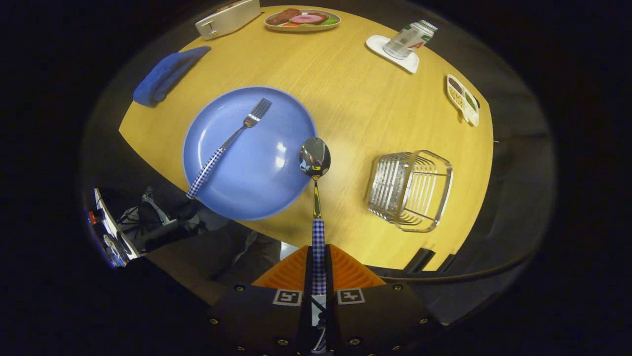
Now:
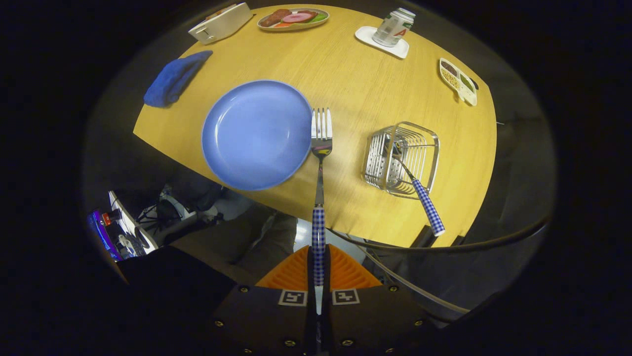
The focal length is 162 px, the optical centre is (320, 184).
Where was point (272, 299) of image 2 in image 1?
on the gripper
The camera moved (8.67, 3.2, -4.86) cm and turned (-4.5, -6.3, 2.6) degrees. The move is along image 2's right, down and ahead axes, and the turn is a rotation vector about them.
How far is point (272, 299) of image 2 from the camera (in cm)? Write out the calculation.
In image 1: it moves with the camera, so can't triangulate
Estimated depth ~ 5.7 cm
